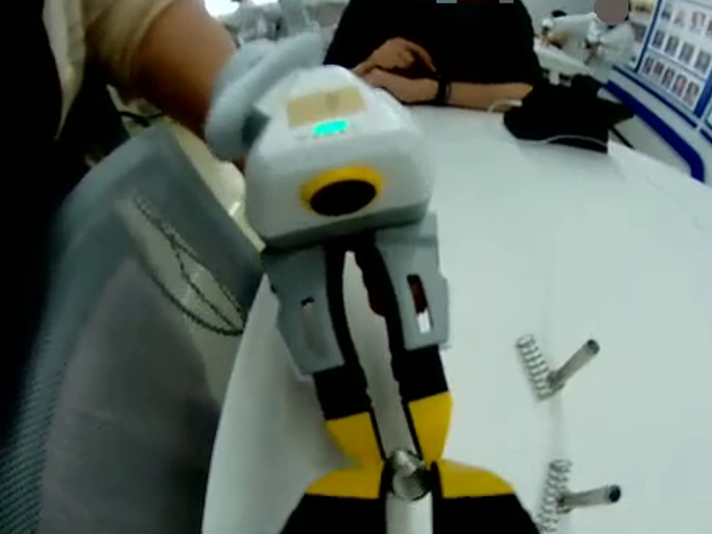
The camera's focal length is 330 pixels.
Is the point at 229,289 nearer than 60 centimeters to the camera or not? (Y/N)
Y
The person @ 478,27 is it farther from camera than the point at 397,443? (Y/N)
Y
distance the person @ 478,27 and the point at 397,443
72.1 centimeters
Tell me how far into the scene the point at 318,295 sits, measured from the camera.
14.9 centimeters
